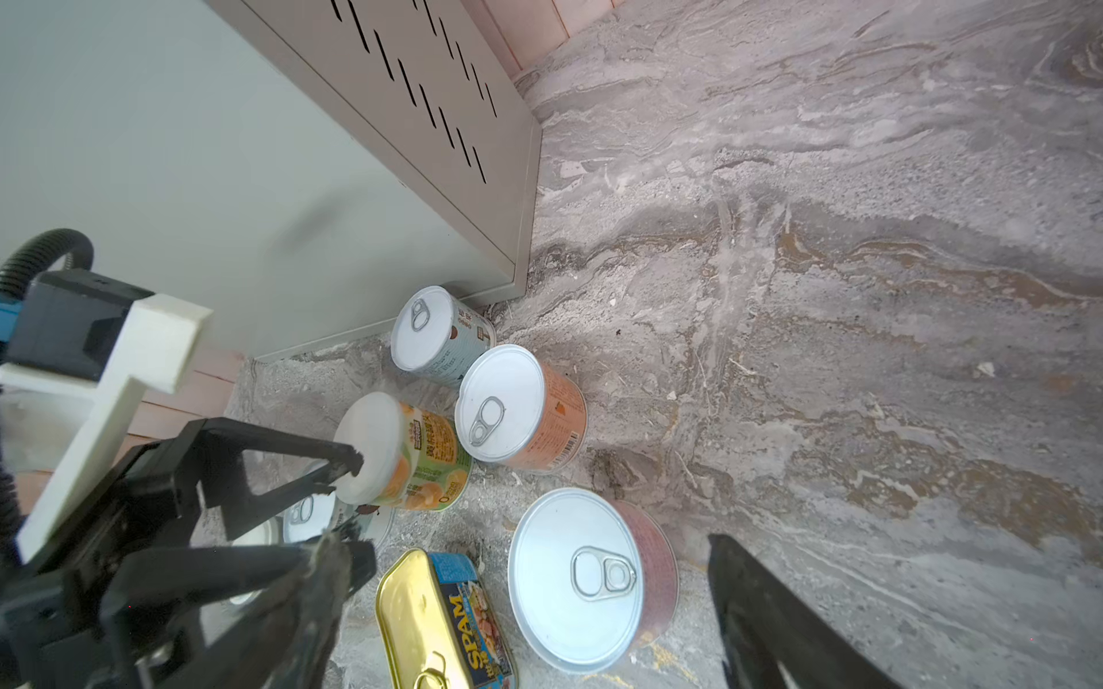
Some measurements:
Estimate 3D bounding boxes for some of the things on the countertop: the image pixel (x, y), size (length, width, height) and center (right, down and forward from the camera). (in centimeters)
large pink tin can: [593, 580], [7.4, 7.2, 6.2], [2.7, 11.7, 21.6] cm
orange tin can: [513, 410], [7.4, 7.1, 6.2], [-1.7, 4.7, 27.8] cm

